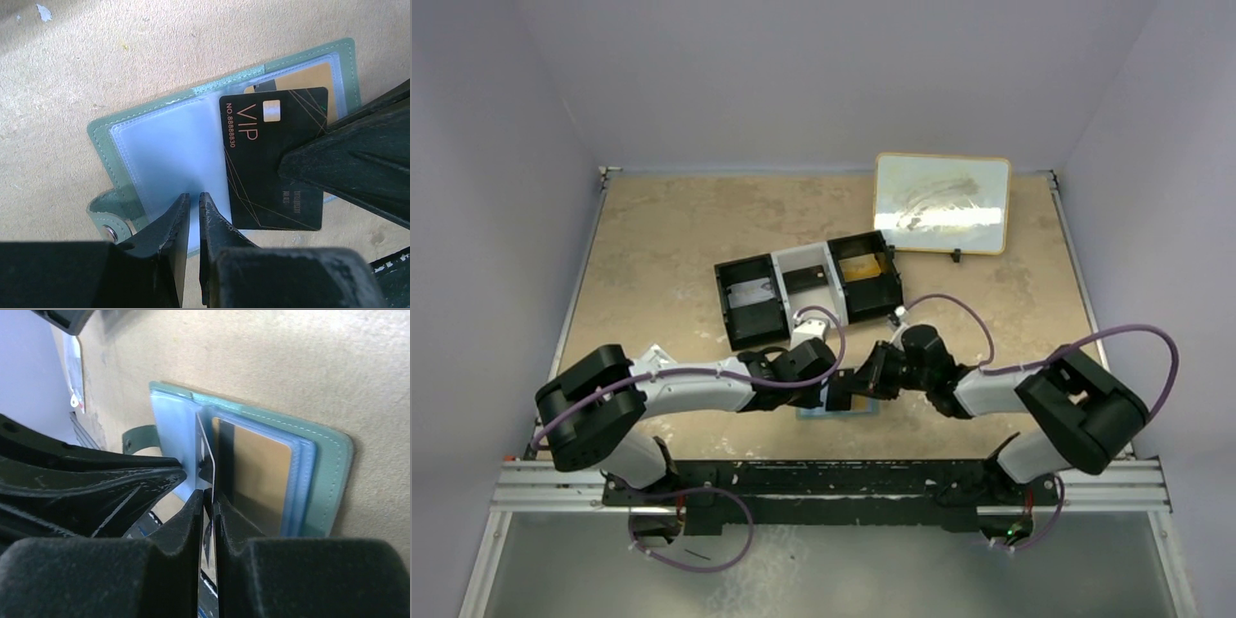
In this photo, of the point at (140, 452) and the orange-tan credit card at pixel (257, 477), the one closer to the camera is the orange-tan credit card at pixel (257, 477).
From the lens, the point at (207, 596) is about ten inches away.
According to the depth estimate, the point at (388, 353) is three inches from the camera.
